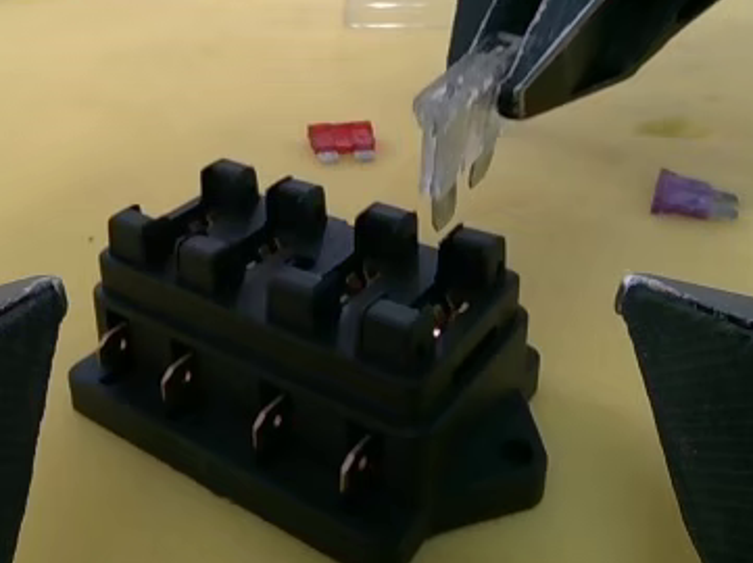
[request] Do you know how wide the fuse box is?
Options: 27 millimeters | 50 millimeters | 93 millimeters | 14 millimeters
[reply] 50 millimeters
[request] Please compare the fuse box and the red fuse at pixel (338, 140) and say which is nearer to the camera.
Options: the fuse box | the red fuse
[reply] the fuse box
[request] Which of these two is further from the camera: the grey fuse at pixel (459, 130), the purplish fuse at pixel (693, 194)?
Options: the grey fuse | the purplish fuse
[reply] the purplish fuse
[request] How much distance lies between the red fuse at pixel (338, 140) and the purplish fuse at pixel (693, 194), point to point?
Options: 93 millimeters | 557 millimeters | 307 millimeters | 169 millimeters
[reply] 93 millimeters
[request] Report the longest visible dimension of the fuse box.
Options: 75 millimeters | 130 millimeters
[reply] 75 millimeters
